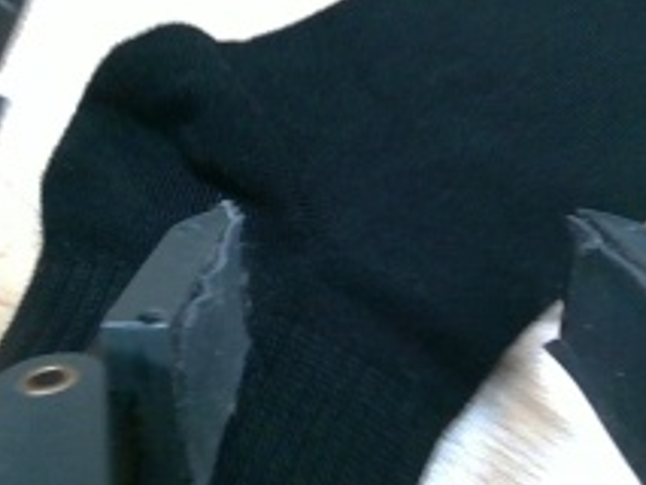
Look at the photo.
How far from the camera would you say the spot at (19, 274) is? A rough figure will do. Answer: 13 centimeters
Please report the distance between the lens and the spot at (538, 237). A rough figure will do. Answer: 11 centimeters
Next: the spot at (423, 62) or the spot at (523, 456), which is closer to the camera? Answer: the spot at (523, 456)
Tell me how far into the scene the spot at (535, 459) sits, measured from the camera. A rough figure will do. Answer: 11 centimeters
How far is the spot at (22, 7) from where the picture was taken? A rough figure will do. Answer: 10 centimeters
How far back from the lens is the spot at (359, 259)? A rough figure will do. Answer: 11 centimeters
